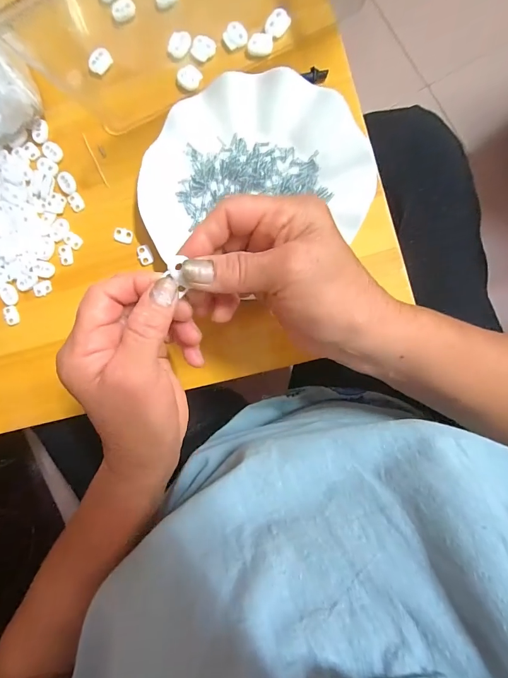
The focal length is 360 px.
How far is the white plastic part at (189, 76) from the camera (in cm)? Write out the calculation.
Opposite edges: (189, 64), (189, 92)
True size: about 2.6 cm
Apparent size = 92 - 64 = 28 px
Depth = focal length * true size / apparent size = 360 * 2.6 / 28 = 33.4 cm
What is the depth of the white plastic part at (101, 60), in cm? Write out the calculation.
Opposite edges: (100, 47), (100, 76)
True size: about 2.8 cm
Apparent size = 76 - 47 = 29 px
Depth = focal length * true size / apparent size = 360 * 2.8 / 29 = 34.8 cm
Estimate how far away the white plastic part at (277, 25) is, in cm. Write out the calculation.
Opposite edges: (284, 9), (267, 34)
True size: about 2.6 cm
Apparent size = sqrt((284 - 267)^2 + (34 - 9)^2) = 30 px
Depth = focal length * true size / apparent size = 360 * 2.6 / 30 = 31.2 cm
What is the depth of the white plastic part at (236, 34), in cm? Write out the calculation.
Opposite edges: (234, 21), (234, 51)
True size: about 2.7 cm
Apparent size = 51 - 21 = 30 px
Depth = focal length * true size / apparent size = 360 * 2.7 / 30 = 32.4 cm
